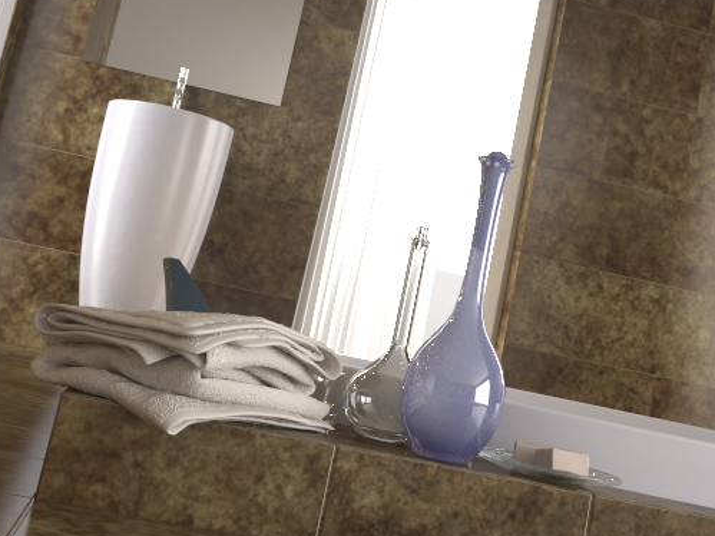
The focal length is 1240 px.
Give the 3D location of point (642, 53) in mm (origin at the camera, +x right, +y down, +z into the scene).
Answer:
(1181, -883, 5015)

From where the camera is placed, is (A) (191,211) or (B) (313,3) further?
(B) (313,3)

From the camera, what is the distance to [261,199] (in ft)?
15.6

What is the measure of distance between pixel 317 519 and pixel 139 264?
2834 mm

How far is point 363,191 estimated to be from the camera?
4776mm

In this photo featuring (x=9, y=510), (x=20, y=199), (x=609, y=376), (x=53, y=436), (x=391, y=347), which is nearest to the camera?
(x=9, y=510)

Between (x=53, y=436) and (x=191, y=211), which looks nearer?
(x=53, y=436)

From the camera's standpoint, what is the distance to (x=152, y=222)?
4277mm

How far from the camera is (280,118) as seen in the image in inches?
188

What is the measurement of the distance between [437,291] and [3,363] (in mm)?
4207

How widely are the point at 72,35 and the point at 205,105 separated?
565mm

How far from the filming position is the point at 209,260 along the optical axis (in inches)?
186

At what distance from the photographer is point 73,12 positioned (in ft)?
15.3

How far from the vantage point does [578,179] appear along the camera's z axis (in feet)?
16.3

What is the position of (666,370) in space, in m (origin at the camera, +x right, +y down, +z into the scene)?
(1.23, 0.40, 4.99)

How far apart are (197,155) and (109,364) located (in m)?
2.81

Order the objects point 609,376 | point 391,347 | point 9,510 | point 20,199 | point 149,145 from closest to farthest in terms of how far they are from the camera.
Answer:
point 9,510
point 391,347
point 149,145
point 20,199
point 609,376

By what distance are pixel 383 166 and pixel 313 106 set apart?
0.36m

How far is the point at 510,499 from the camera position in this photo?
1.59 metres

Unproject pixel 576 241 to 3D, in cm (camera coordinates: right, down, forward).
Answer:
(88, -11, 495)

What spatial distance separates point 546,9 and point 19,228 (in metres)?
2.27

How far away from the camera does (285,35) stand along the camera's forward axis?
479 centimetres
